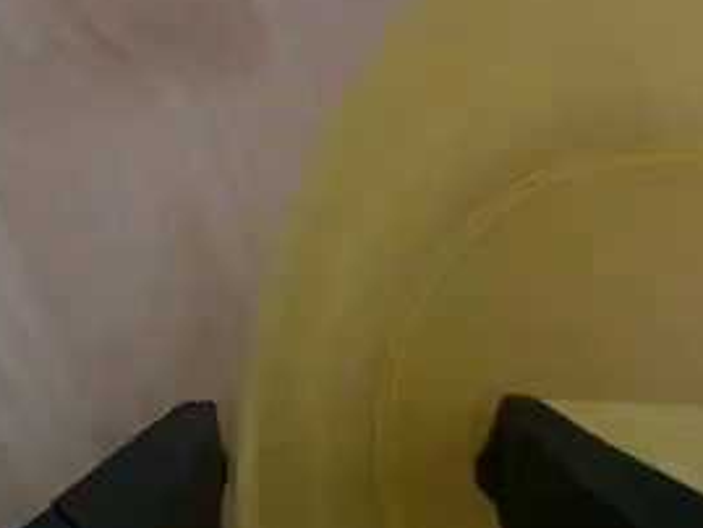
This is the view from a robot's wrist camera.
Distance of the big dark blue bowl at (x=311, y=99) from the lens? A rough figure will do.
I can't see the big dark blue bowl here.
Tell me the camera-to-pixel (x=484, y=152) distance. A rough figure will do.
Around 0.12 m.
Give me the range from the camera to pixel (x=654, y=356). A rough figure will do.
0.12 m or so.
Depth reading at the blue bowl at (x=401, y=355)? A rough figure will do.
I can't see the blue bowl here.
